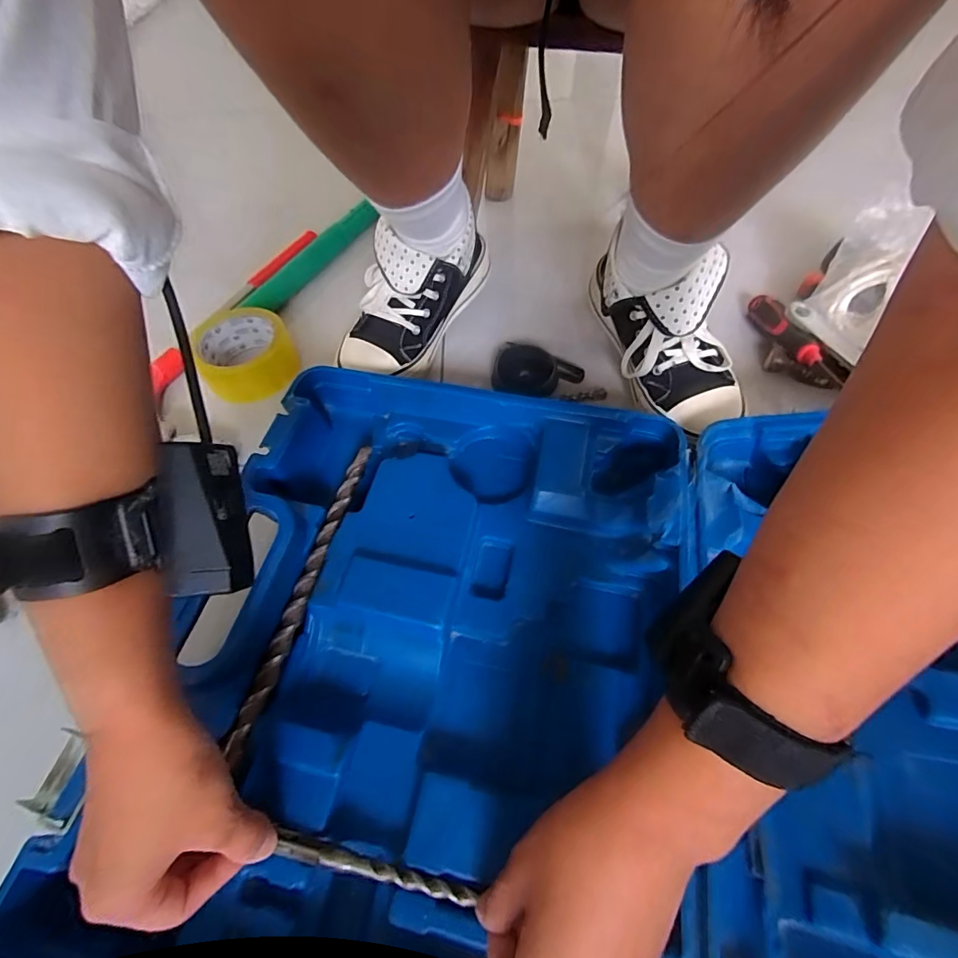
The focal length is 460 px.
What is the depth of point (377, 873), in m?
0.259
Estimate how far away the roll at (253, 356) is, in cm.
50.5
